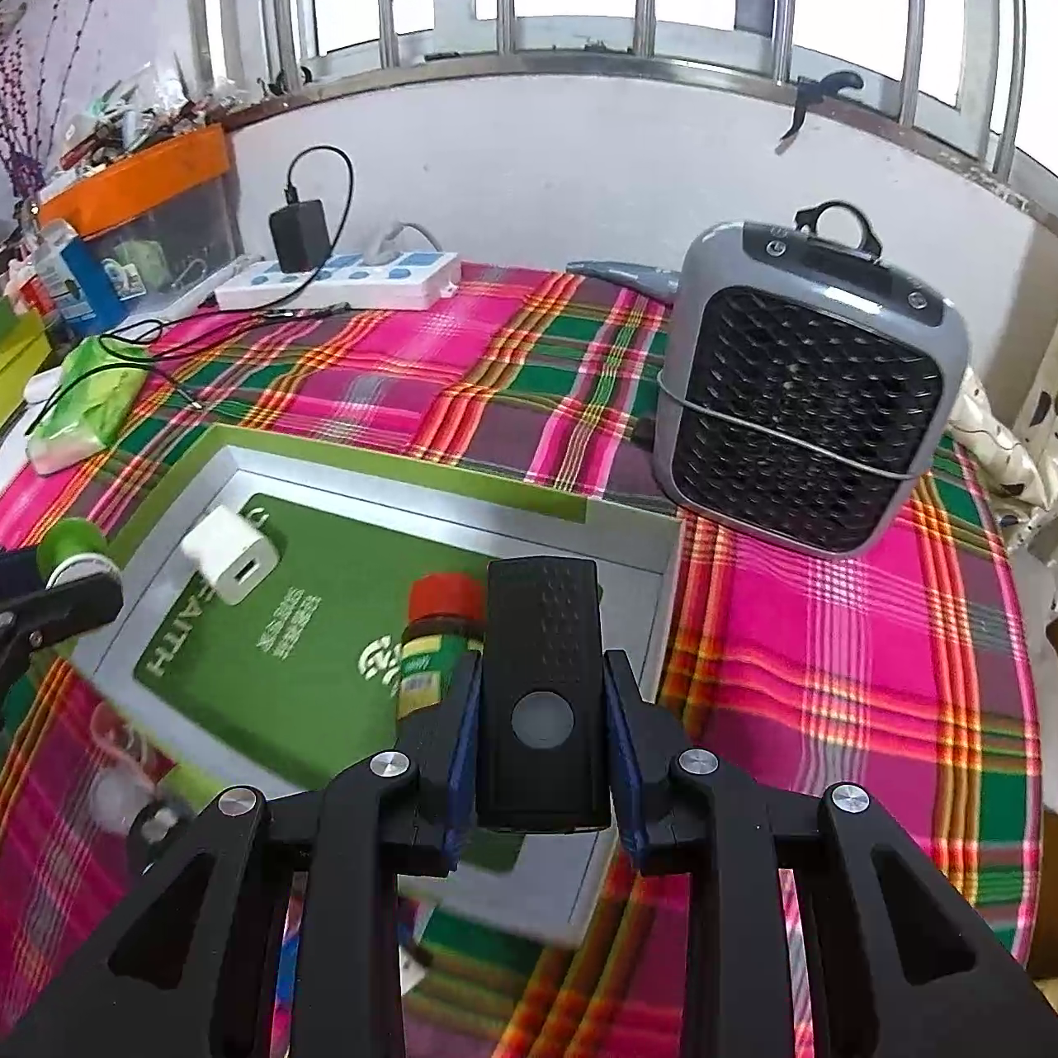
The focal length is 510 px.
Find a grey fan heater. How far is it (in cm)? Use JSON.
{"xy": [807, 390], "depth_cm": 15.4}
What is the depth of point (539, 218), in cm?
47.6
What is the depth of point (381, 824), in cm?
6.7
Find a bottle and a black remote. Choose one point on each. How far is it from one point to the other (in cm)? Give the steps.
Bottle: pixel (441, 636), depth ≈ 15.6 cm
Black remote: pixel (541, 687), depth ≈ 10.6 cm
Difference across the image ≈ 3.1 cm
Depth difference = 15.6 - 10.6 = 5.0 cm
Total distance = √(difference across the image² + depth difference²) = √(3.1² + 5.0²) = 5.9 cm
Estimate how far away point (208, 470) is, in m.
0.229
